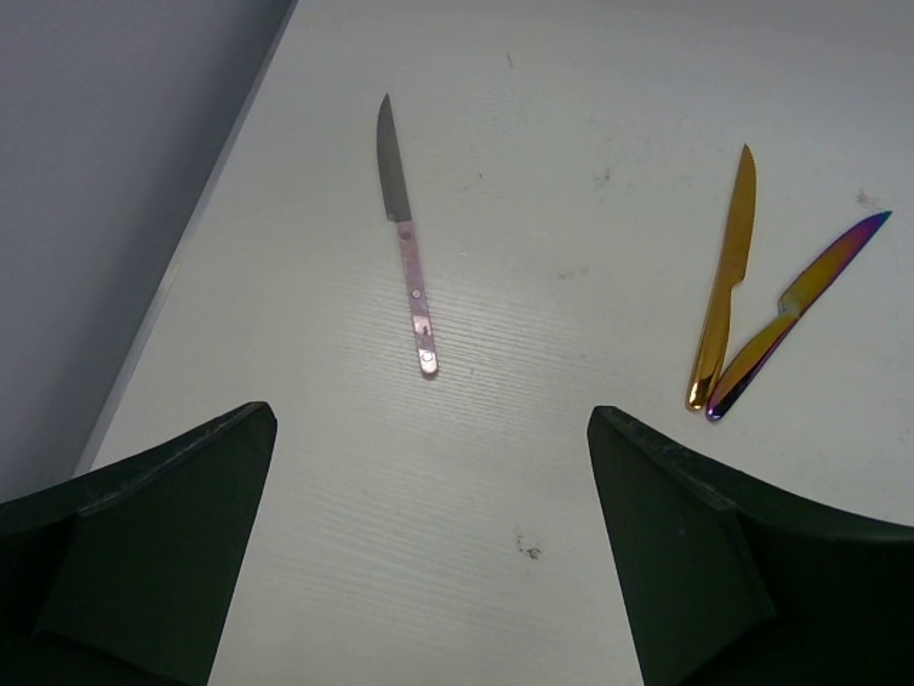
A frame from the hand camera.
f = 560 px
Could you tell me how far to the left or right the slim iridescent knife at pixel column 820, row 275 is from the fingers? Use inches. Right: 10.3 in
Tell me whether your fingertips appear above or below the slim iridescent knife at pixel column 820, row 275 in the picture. Below
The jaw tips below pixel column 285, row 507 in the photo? No
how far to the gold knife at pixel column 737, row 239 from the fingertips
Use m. 0.339 m
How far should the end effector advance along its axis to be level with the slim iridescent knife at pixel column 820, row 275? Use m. 0.206 m
